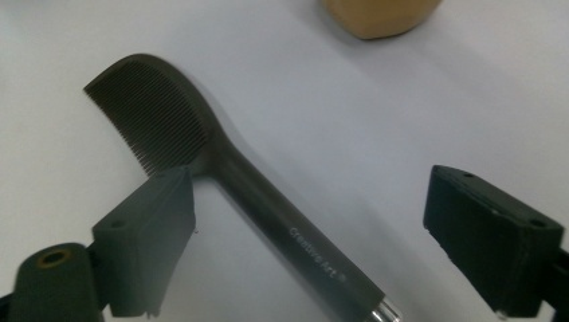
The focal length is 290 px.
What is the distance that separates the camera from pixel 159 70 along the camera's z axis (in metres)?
0.185

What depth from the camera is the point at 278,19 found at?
0.658ft

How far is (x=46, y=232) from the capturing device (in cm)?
15.4

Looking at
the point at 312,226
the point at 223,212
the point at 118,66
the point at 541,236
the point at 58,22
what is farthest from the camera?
the point at 58,22

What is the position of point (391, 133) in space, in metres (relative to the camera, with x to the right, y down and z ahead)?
(0.057, -0.014, 0.156)

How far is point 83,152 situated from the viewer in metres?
0.173

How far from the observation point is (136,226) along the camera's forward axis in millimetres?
63

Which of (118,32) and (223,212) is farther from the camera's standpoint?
(118,32)

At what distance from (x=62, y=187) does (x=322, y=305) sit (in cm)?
15.6

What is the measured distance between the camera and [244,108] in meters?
0.173

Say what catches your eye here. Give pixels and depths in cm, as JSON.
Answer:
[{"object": "comb", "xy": [222, 167], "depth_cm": 15.0}]

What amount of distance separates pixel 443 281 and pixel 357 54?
132 mm

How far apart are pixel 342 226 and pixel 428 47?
0.403 ft

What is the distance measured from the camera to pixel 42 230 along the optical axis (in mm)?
155

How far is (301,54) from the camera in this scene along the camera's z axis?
0.186 meters

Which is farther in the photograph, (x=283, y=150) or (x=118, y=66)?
(x=118, y=66)

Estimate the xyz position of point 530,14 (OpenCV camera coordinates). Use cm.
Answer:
(15.2, -9.0, 17.9)

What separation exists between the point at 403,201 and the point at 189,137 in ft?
0.378
